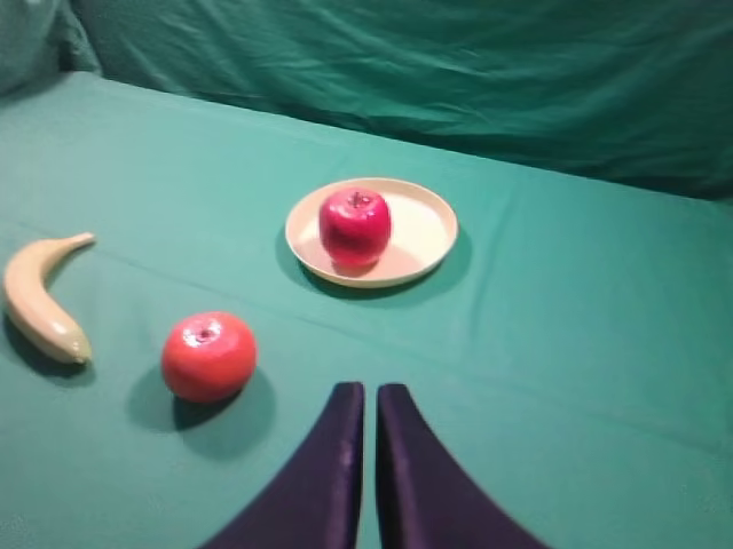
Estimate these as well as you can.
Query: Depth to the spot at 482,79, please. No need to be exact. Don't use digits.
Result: Seventy-four centimetres
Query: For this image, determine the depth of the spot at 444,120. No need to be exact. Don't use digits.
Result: Seventy-nine centimetres
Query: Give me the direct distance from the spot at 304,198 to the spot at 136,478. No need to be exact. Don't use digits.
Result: Thirty-eight centimetres
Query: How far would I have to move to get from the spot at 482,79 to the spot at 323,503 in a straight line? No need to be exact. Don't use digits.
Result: Seventy-three centimetres
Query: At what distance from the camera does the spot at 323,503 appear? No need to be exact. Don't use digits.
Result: Seven centimetres
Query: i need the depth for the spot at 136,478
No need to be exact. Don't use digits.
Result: Forty-two centimetres
